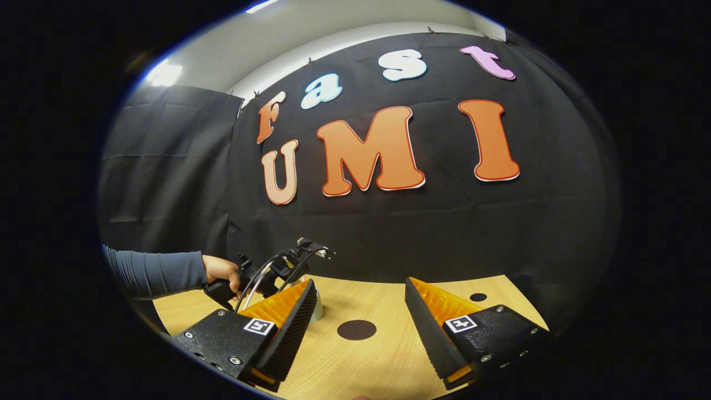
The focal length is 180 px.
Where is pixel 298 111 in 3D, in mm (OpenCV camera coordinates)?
(-281, -497, 699)

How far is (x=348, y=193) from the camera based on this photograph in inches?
23.76

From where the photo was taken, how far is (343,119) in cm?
58.6

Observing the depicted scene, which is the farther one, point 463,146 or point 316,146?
point 316,146

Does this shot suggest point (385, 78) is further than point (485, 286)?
Yes

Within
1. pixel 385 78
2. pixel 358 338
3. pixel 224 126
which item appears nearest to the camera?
pixel 358 338

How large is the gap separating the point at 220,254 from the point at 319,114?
1099 millimetres

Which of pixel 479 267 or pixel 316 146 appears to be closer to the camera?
pixel 479 267

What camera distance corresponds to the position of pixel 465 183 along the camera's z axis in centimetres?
43.3

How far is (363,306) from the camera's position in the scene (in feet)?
1.396

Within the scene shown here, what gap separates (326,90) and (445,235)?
0.797 metres

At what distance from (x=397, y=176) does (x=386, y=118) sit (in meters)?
0.227

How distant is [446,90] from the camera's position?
41.1 cm

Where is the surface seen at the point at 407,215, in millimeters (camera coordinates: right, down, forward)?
(152, 39, 523)

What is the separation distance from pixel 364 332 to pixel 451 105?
29.24 inches

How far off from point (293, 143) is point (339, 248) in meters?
0.540

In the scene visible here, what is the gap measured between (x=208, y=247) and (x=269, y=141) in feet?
2.760

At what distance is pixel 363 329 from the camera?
0.316 metres

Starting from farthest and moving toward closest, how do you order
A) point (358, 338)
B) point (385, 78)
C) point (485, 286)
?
point (385, 78) → point (485, 286) → point (358, 338)

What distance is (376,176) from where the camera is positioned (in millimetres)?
547

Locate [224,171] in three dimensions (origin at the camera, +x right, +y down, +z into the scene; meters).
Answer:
(-0.857, -0.243, 0.893)

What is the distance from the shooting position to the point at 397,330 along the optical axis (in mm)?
293

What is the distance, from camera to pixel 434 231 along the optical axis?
0.492 metres
